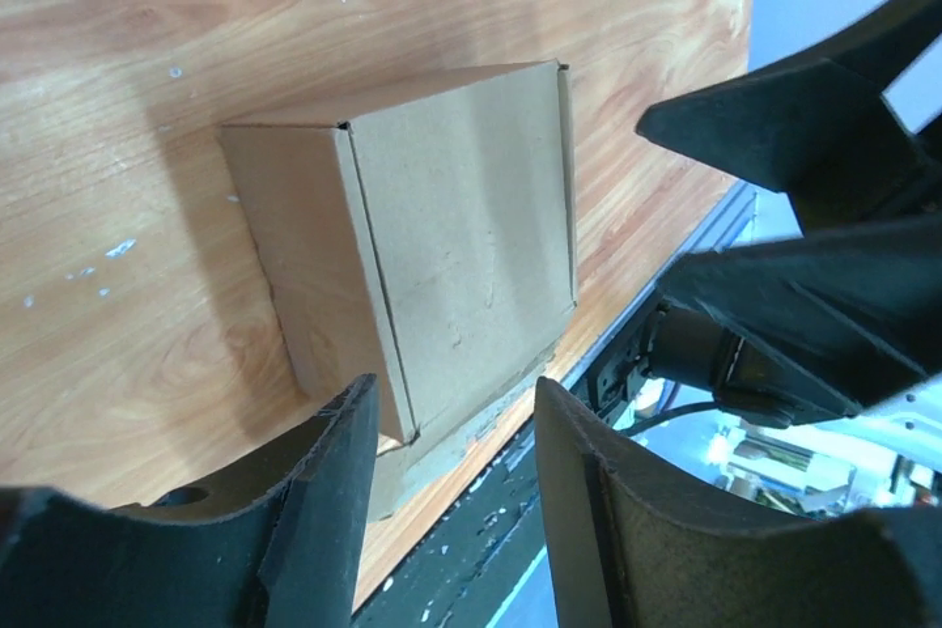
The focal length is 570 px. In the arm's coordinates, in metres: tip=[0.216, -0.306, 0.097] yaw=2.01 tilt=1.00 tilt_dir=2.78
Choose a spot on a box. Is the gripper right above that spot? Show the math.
Box: pixel (406, 177)
Spot straight below the gripper: (347, 347)
Error right in the picture ~ 0.009 m
Error up in the picture ~ 0.053 m
Picture right, in the arm's axes = (cos(yaw), sin(yaw)) = (cos(2.01), sin(2.01)) = (-0.425, 0.905)
Picture up, in the arm's axes = (-sin(yaw), cos(yaw)) = (-0.905, -0.425)
Move = error right * picture right + error up * picture up = 0.009 * (-0.425, 0.905) + 0.053 * (-0.905, -0.425) = (-0.052, -0.014) m
New position = tip + move = (0.216, -0.306) + (-0.052, -0.014) = (0.164, -0.320) m
Distance to move = sqrt((-0.052)**2 + (-0.014)**2) = 0.054 m
Lined up (within 0.02 m)? 0.054 >= 0.02, so no
